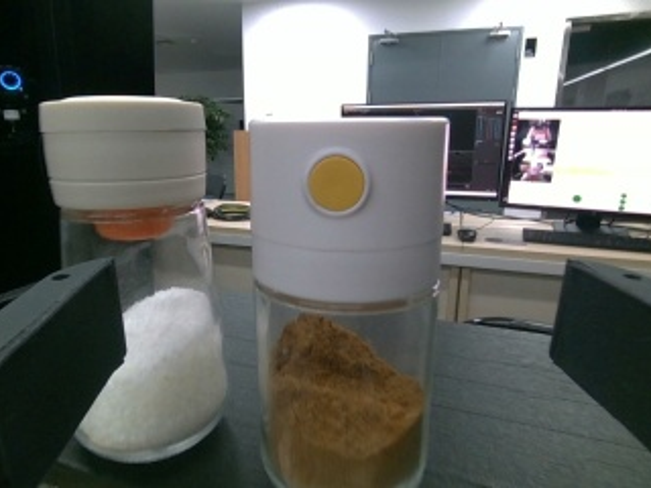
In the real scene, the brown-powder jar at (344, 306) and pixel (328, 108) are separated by 386.5 cm, point to point.
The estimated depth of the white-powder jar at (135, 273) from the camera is 15.9 cm.
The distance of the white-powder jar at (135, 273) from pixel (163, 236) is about 1.7 cm.
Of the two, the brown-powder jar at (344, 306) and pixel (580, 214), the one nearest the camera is the brown-powder jar at (344, 306).
